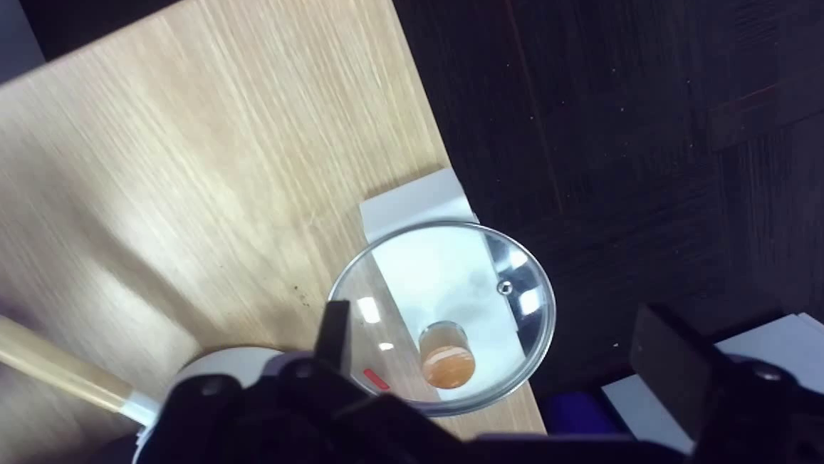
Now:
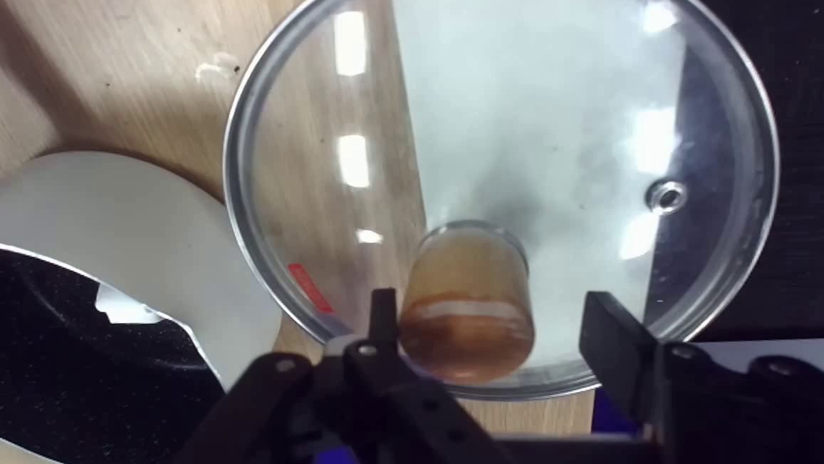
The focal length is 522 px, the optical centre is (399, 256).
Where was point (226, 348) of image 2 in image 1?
hidden
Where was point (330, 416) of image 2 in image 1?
on the gripper
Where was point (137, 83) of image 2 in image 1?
[245, 308]
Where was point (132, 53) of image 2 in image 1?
[241, 294]
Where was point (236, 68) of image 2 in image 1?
[295, 287]
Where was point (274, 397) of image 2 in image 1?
on the gripper
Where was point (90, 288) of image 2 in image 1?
hidden
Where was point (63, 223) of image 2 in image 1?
hidden
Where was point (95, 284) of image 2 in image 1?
hidden
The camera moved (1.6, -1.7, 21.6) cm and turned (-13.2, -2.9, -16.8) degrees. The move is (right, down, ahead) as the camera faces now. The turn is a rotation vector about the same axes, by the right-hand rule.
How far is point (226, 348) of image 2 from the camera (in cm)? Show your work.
Same point in image 1: hidden, so can't triangulate
Depth ≈ 23.2 cm
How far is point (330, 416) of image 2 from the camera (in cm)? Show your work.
Same point in image 1: it moves with the camera, so can't triangulate
Depth ≈ 11.5 cm
